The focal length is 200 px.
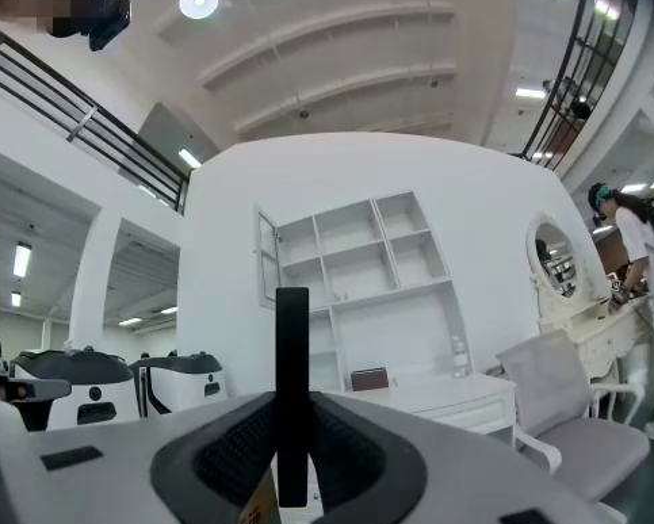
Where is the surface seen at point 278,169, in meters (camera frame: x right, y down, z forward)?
(-0.480, -0.970, 2.043)

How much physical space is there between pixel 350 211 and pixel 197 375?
1.476 metres

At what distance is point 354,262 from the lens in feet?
4.754

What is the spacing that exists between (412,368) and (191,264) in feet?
7.299

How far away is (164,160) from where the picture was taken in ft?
7.097

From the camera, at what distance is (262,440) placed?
0.236 ft

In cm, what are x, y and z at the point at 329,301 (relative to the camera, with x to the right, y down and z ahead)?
(1.9, 22.8, 118.4)

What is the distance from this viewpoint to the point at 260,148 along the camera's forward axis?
229.9 cm

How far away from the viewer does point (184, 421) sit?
0.052 m

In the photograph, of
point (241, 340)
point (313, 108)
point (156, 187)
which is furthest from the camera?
point (313, 108)

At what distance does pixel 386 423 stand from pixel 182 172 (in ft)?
11.296

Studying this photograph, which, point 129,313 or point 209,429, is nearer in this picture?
point 209,429

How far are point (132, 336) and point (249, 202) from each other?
6000 mm

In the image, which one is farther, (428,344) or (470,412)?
(428,344)

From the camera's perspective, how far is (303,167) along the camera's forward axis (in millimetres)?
1956

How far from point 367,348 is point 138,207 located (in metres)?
2.424

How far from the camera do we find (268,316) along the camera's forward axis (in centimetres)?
148.2

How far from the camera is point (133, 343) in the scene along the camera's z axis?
4.037 meters

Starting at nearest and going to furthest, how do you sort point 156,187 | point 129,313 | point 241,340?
point 241,340
point 156,187
point 129,313

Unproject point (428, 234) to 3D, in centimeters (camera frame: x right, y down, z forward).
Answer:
(62.6, -17.6, 124.3)

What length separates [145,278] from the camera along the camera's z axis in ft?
7.791

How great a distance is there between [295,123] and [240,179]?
1.444 m

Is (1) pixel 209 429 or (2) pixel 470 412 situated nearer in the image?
(1) pixel 209 429
